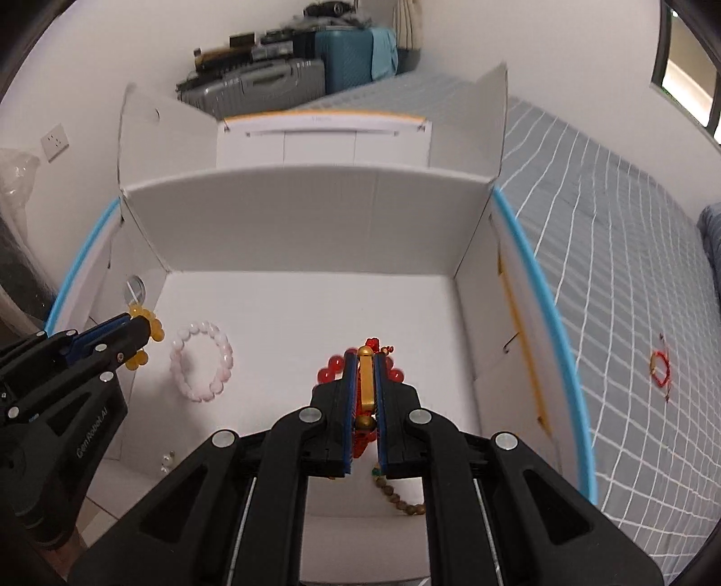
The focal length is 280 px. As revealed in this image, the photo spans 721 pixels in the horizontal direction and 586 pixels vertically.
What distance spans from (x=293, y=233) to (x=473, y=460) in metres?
0.219

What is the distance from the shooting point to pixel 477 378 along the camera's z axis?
21.5 centimetres

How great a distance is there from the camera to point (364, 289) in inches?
10.61

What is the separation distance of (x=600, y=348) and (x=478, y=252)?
0.213m

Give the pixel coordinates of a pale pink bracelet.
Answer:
(203,368)

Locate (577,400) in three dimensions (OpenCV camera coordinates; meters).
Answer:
(0.102, 0.052, 0.100)

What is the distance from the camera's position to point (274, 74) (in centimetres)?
59.0

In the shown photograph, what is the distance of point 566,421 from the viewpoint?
103mm

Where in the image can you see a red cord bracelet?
(366, 405)

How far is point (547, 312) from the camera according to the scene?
13.1 centimetres

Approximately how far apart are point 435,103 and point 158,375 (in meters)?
0.946

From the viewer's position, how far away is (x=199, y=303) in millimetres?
247

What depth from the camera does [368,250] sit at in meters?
0.254

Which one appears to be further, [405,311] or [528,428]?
[405,311]

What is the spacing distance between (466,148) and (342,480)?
323 millimetres

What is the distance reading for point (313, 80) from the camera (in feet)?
2.287

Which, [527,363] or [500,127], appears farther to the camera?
[500,127]

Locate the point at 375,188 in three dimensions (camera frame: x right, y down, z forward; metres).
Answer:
(0.005, -0.080, 0.200)

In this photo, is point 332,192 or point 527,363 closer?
point 527,363

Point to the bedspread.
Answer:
(608, 270)
